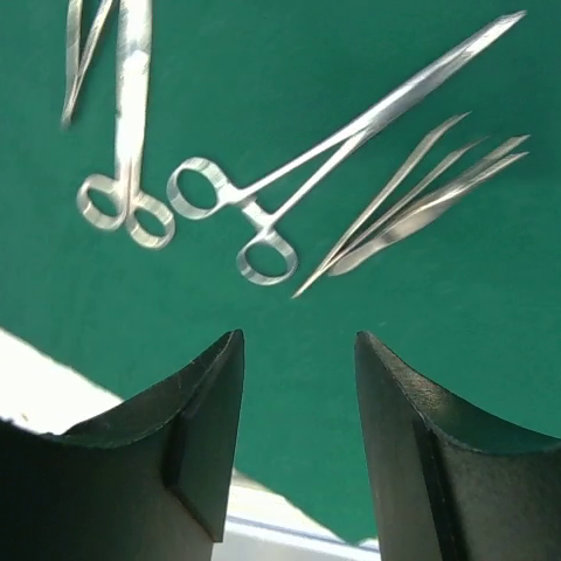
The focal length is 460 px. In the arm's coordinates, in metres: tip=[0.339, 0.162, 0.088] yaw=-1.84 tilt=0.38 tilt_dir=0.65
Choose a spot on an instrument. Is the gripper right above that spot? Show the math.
Instrument: at (435, 75)
Spot straight below the gripper: (351, 227)
Gap right in the picture ≈ 0.026 m
Gap up in the picture ≈ 0.067 m
Picture right, in the arm's axes = (cos(yaw), sin(yaw)) = (cos(-1.84), sin(-1.84)) = (-0.266, -0.964)
Picture up, in the arm's axes = (-sin(yaw), cos(yaw)) = (0.964, -0.266)
Move = gap right * picture right + gap up * picture up = 0.026 * (-0.266, -0.964) + 0.067 * (0.964, -0.266) = (0.058, -0.043) m
Target = tip + move = (0.339, 0.162) + (0.058, -0.043) = (0.397, 0.119) m
Distance to move = sqrt(0.058^2 + (-0.043)^2) = 0.072 m
Lined up (within 0.02 m)? 0.072 >= 0.02, so no
